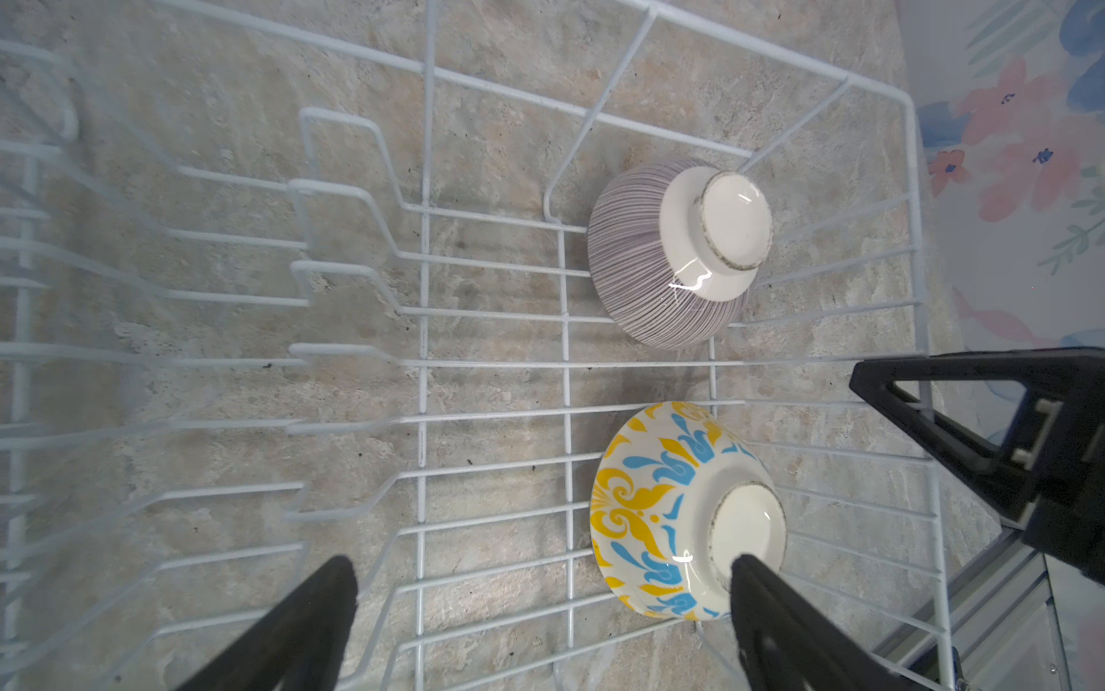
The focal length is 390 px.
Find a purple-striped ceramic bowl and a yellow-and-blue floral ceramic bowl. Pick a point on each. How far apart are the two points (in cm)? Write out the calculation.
Purple-striped ceramic bowl: pixel (681, 217), depth: about 19.6 cm
Yellow-and-blue floral ceramic bowl: pixel (685, 502), depth: about 19.1 cm
Gap across the image: about 13.4 cm
Depth gap = 19.6 - 19.1 = 0.5 cm
Total distance = sqrt(gap across the image^2 + depth gap^2) = sqrt(13.4^2 + 0.5^2) = 13.4 cm
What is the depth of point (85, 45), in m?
0.175
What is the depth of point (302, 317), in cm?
20.0
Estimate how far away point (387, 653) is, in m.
0.205
